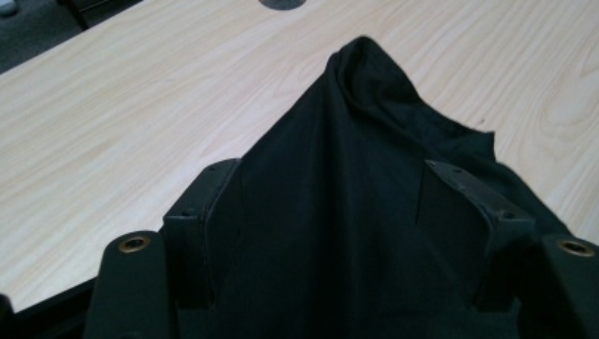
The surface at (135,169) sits 22.1 cm from the camera.
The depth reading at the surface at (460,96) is 25.9 cm.
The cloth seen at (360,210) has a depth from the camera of 20.4 cm.
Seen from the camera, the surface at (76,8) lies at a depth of 91.2 cm.
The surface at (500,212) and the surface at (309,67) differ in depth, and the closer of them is the surface at (500,212).
